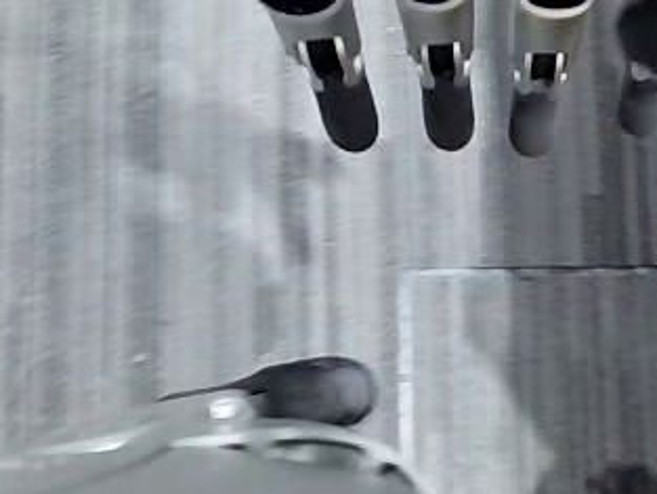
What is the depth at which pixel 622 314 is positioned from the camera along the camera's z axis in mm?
595

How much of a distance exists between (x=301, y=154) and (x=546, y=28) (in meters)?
0.484

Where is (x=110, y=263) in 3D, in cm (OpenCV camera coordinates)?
(-18.3, 1.3, 61.0)

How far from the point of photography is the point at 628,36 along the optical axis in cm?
6.4

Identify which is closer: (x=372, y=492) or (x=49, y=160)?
(x=372, y=492)

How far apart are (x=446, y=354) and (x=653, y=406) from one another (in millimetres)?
221

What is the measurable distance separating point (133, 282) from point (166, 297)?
0.031 metres

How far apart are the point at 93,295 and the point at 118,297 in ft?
0.066

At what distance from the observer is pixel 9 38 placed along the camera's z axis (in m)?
0.618

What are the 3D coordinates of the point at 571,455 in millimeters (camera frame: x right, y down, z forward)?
(238, 206, 597)

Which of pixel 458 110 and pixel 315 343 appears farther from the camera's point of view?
pixel 315 343

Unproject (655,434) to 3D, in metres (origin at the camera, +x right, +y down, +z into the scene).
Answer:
(0.327, 0.190, 0.593)

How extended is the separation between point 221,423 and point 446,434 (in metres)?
0.412

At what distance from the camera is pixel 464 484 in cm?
59.3

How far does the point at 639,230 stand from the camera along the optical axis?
1.948 feet

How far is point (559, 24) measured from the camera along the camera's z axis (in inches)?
4.94

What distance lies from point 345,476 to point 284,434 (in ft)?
0.158

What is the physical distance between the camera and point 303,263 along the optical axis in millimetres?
605

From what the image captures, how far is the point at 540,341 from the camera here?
0.598 meters

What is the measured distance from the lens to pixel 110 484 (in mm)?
180

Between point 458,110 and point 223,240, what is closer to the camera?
point 458,110
